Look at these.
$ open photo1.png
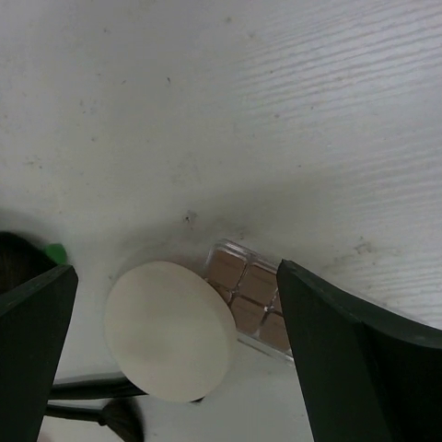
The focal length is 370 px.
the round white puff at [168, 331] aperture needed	0.087 m
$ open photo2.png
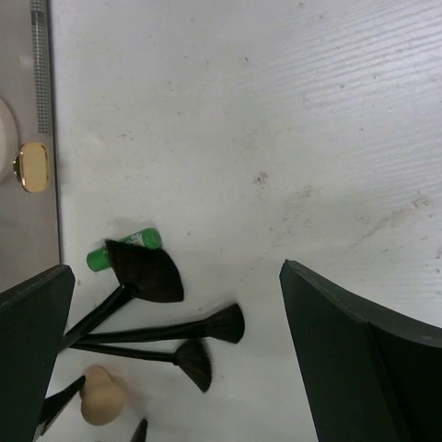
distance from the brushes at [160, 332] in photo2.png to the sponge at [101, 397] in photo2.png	0.089 m
